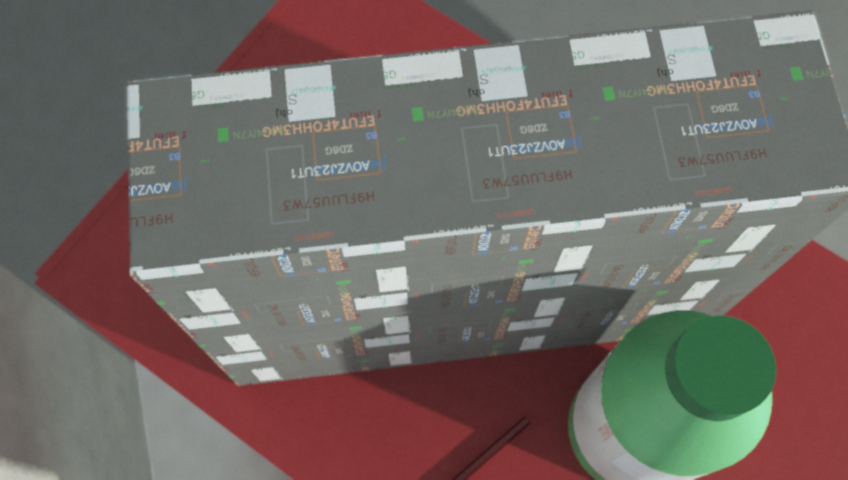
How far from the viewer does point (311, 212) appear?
0.857 ft

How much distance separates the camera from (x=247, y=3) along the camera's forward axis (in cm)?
178.4

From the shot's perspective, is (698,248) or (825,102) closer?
(825,102)

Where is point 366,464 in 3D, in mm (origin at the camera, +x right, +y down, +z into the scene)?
(-24, 95, 396)

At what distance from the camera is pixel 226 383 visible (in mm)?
408

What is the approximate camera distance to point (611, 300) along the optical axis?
345mm

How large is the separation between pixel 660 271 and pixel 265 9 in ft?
5.177

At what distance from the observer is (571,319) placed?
0.366 meters

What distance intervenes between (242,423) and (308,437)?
29mm

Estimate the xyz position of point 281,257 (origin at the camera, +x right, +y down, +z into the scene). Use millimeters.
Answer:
(-39, 5, 257)

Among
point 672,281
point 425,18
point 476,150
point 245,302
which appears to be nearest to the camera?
point 476,150

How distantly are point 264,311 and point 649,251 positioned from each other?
4.90 inches

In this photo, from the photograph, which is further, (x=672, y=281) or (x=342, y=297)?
(x=672, y=281)

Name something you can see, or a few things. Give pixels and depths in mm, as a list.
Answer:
- bottle [674, 399]: 291 mm

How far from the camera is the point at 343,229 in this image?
259 millimetres

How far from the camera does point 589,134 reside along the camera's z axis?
269 mm

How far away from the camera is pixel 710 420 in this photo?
0.938 ft

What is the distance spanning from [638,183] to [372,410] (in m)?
0.186
